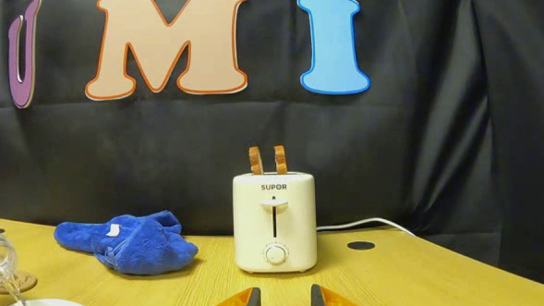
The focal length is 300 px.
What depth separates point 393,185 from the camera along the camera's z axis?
0.657m

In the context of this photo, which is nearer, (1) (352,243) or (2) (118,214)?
(1) (352,243)

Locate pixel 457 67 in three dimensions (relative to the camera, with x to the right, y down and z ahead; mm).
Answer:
(461, -248, 611)

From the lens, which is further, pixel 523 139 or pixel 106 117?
pixel 106 117

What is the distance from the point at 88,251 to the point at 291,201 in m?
0.431

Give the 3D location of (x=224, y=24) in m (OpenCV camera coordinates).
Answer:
(-0.116, -0.348, 0.643)

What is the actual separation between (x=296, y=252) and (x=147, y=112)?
1.558ft

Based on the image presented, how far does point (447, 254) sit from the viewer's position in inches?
17.37

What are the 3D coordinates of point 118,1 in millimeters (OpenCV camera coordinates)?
(-396, -439, 591)

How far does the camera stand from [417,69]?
0.647 metres

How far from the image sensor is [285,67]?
2.180ft

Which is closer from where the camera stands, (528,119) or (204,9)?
(528,119)

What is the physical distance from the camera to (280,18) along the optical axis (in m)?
0.662

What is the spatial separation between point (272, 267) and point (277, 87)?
44.2 centimetres

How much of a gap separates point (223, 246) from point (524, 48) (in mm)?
866

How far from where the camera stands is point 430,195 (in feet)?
2.089

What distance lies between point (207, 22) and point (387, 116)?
498mm

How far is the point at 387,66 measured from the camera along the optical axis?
0.658 metres

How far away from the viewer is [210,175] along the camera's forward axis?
0.667 meters

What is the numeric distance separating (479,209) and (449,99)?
312 mm

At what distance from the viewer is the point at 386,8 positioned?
2.228 ft
